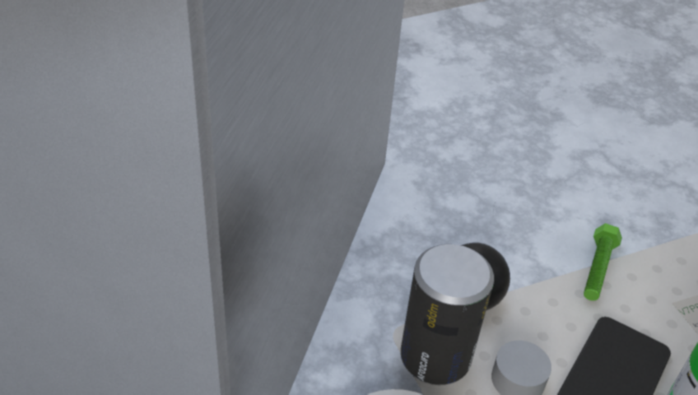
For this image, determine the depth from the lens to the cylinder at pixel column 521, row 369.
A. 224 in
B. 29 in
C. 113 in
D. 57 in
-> B
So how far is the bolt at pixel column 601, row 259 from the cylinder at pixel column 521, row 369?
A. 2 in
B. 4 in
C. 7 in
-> C
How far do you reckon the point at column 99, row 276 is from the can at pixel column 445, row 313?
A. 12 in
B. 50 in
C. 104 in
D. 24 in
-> A
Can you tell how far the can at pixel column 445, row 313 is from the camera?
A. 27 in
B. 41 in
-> A
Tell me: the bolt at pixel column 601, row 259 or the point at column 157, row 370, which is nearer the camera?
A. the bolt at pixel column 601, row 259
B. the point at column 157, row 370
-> B
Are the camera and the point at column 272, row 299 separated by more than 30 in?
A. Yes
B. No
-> B
